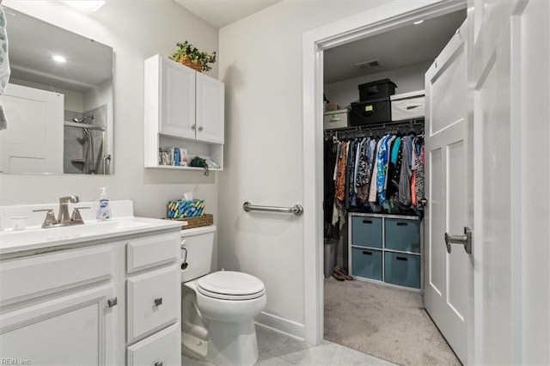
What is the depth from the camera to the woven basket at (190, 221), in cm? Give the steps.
Edges: (178, 220), (213, 214)
Physical size across the line of sight ≈ 26.3 cm
Size in pixels = sqrt((213 - 178)^2 + (220 - 214)^2) = 36 px
Focal length ≈ 270 px
Distance from the camera = focal length * physical size / size in pixels = 270 * 26.3 / 36 = 197.2 cm
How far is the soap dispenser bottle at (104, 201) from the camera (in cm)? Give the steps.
Edges: (103, 187), (103, 220)
Physical size across the line of sight ≈ 19.3 cm
Size in pixels = 220 - 187 = 33 px
Distance from the camera = focal length * physical size / size in pixels = 270 * 19.3 / 33 = 157.9 cm
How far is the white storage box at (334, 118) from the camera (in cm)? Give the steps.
Edges: (323, 118), (348, 118)
Physical size across the line of sight ≈ 31.5 cm
Size in pixels = 348 - 323 = 25 px
Distance from the camera = focal length * physical size / size in pixels = 270 * 31.5 / 25 = 340.2 cm
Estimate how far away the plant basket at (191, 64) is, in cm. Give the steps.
Edges: (179, 58), (202, 70)
Physical size across the line of sight ≈ 18.0 cm
Size in pixels = sqrt((202 - 179)^2 + (70 - 58)^2) = 26 px
Distance from the camera = focal length * physical size / size in pixels = 270 * 18.0 / 26 = 186.9 cm
